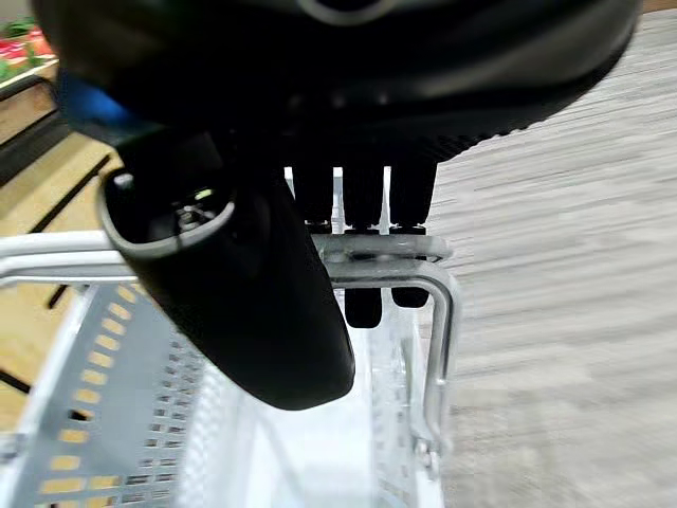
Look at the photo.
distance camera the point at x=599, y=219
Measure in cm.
91.6 centimetres

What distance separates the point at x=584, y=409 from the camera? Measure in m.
0.589 metres

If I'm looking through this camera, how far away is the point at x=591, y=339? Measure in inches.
26.8 inches

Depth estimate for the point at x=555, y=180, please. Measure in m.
1.085 metres

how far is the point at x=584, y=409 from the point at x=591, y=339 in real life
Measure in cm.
16.5 centimetres

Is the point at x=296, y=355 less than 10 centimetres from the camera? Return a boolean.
true

